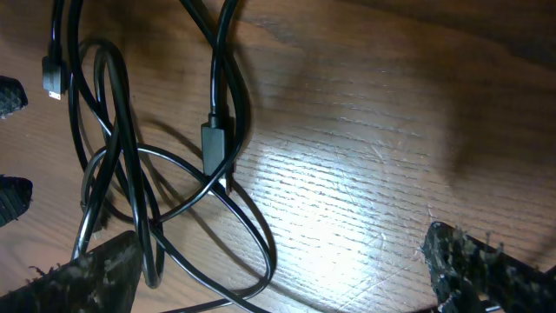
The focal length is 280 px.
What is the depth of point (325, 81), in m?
0.115
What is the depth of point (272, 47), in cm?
11.9
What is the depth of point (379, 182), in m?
0.120
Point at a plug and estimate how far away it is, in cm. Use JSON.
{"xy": [55, 69], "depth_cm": 16.0}
